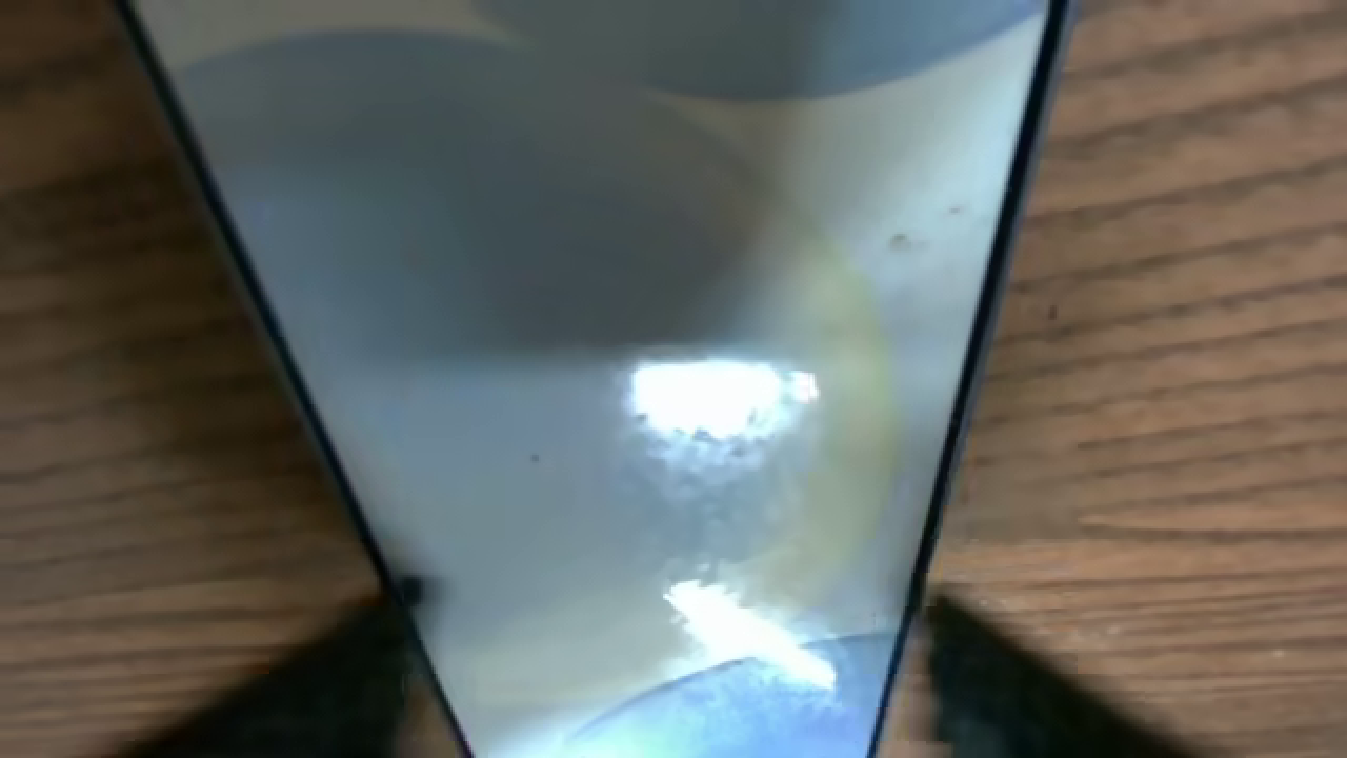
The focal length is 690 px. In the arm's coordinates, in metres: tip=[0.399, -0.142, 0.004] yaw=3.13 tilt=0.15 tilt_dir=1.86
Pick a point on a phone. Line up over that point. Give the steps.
Phone: pixel (615, 224)
Going straight down, the gripper lands at: (667, 610)
Gap right in the image ≈ -0.006 m
Gap up in the image ≈ 0.059 m
Image right, in the arm's axes = (cos(yaw), sin(yaw)) = (cos(3.13), sin(3.13)) = (-1.000, 0.012)
Image up, in the arm's axes = (-sin(yaw), cos(yaw)) = (-0.012, -1.000)
Move = gap right × image right + gap up × image up = -0.006 × (-1.000, 0.012) + 0.059 × (-0.012, -1.000) = (0.005, -0.059) m
Goal = tip + move = (0.399, -0.142) + (0.005, -0.059) = (0.404, -0.201) m
Distance to move = √(0.005² + (-0.059)²) = 0.059 m
Lined up already (within 0.02 m)? 0.059 ≥ 0.02, so no
